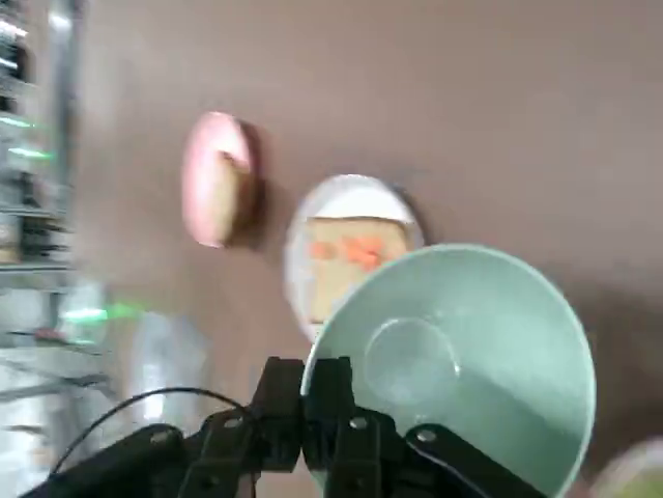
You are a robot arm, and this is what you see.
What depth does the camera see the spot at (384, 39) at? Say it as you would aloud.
thirty-eight centimetres
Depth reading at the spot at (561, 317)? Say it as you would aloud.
fifteen centimetres
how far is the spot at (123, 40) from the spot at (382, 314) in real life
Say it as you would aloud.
one hundred nineteen centimetres
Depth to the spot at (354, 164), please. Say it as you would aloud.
forty-one centimetres
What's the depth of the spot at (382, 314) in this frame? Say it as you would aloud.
seventeen centimetres
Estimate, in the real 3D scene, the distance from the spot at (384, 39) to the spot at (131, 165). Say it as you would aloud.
eighty-four centimetres
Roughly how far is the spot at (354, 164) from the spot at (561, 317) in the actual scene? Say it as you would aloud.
thirty centimetres
